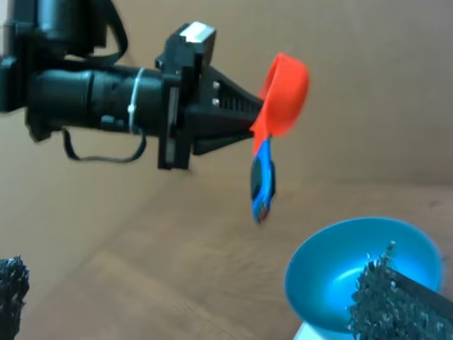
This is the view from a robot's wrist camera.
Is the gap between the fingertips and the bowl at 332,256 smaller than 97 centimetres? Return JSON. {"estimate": true}
